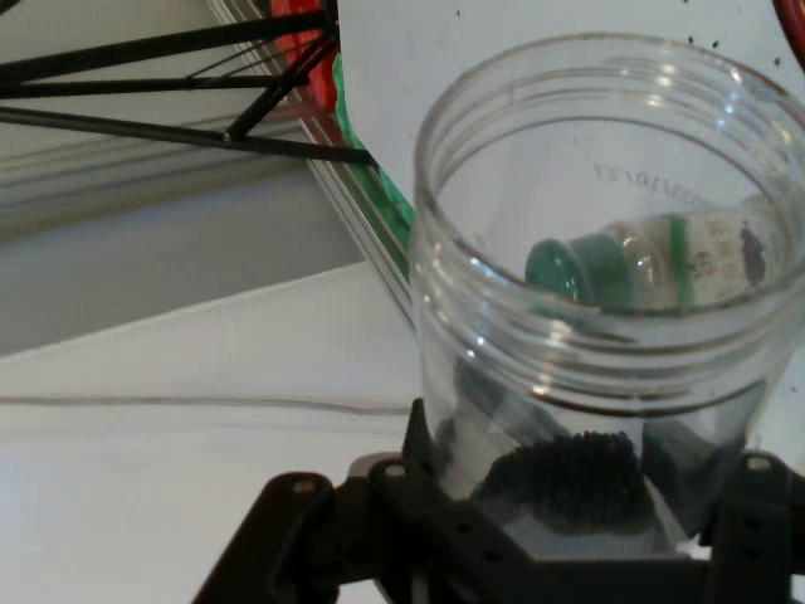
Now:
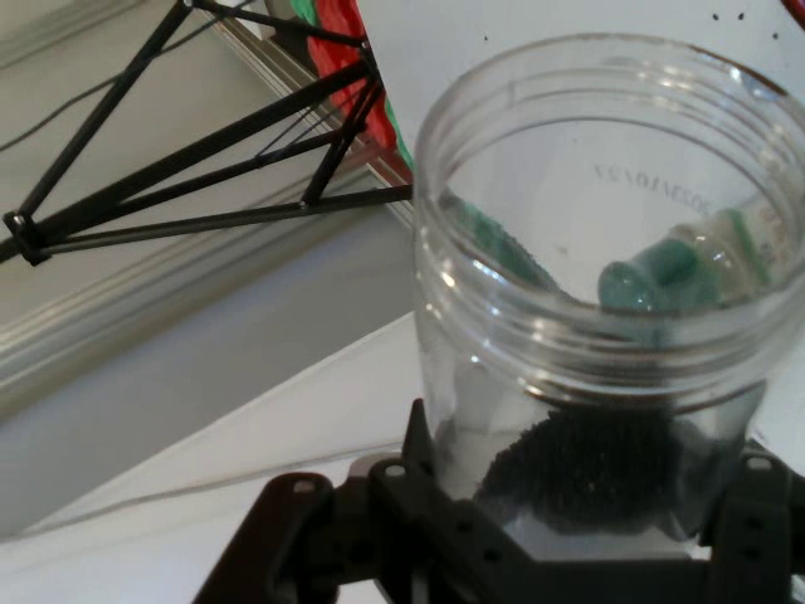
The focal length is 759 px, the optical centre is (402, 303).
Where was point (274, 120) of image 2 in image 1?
[211, 45]
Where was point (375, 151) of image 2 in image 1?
[311, 109]
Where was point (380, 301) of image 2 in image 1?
[279, 258]
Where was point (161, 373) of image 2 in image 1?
[27, 274]
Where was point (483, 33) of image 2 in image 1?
[456, 11]
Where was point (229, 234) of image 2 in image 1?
[136, 150]
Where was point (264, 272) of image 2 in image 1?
[164, 199]
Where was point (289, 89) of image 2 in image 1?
[233, 18]
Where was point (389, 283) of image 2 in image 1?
[292, 243]
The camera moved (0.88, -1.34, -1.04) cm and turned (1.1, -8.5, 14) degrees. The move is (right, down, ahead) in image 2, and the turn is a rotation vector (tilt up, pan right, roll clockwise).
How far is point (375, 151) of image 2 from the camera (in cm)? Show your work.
Match in image 1: (311, 109)
Lens distortion: small
With the camera's turn undone = (311, 109) rotated by (-1.1, 8.5, -14) degrees = (381, 140)
Parallax in y = 140 − 151 = -11 px
Pixels from centre = 140 − 303 = -163 px
Depth = (focal length × move down − pixels from centre × move ahead) ÷ parallax = (759 × (-1.34) − (-163) × (-1.04)) ÷ (-11) = (-1017.06 − 169.52) ÷ (-11) = -1186.58 ÷ (-11) = 107.9 cm
